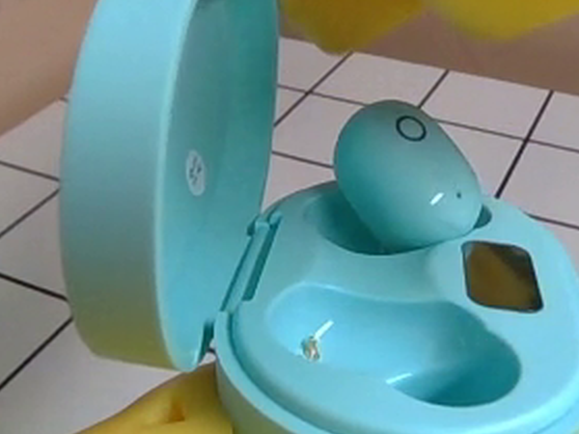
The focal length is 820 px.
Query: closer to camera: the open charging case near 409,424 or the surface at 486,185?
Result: The nearer one is the open charging case near 409,424.
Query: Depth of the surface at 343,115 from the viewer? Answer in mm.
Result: About 699 millimetres from the camera.
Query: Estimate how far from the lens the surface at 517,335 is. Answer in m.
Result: I'd estimate 0.079 metres.
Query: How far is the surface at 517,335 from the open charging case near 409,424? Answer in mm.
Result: 16 millimetres or so.
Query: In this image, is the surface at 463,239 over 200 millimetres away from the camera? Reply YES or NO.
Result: NO
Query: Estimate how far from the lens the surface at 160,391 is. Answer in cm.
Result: It's 8.7 centimetres away.
